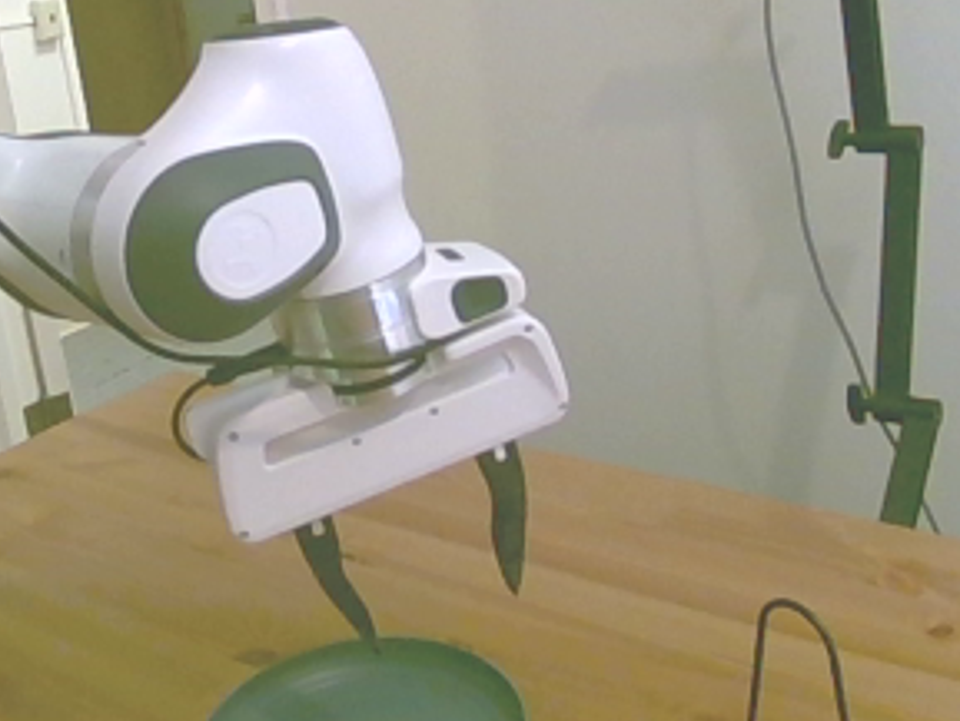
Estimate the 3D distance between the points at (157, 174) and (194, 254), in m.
0.038
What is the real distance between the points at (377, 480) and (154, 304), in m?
0.190
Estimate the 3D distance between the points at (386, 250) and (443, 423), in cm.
11.2
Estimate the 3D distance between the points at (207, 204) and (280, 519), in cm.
20.5
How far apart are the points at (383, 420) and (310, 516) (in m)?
0.065
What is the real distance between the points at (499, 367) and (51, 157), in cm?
25.8
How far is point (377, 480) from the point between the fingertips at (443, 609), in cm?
10.5
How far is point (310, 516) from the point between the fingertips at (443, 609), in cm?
10.9
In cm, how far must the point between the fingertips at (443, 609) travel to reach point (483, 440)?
11.1
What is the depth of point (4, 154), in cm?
64.0
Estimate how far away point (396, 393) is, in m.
0.691
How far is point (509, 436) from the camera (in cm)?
72.2
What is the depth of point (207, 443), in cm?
68.0
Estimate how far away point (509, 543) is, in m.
0.737
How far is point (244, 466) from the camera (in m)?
0.673
